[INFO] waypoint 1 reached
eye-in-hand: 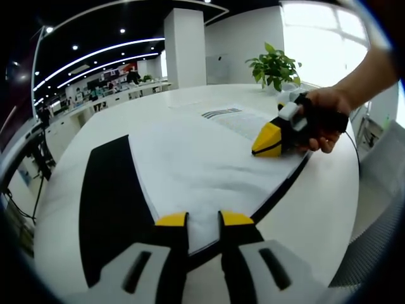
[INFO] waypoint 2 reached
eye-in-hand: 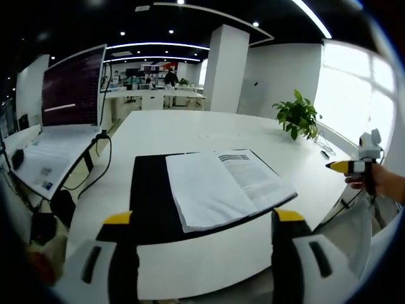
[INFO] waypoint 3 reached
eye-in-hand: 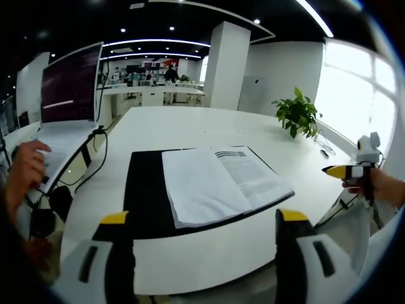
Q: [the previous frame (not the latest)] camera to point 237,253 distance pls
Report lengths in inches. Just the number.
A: 7.9
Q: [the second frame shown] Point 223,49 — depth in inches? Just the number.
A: 88.4
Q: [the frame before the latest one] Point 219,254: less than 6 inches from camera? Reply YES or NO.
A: NO
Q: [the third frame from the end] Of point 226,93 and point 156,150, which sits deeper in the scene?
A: point 226,93
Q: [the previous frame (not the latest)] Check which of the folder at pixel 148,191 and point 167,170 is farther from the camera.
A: point 167,170
